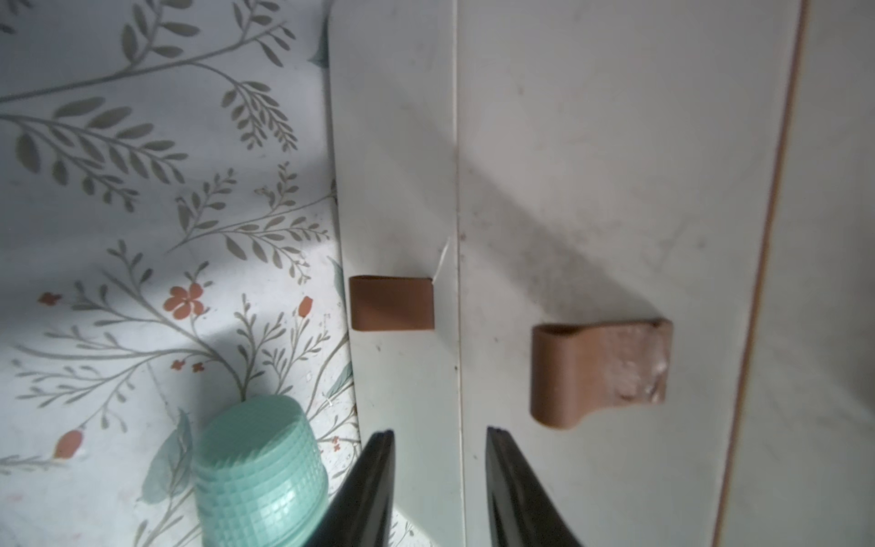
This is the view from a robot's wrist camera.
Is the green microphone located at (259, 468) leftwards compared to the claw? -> Yes.
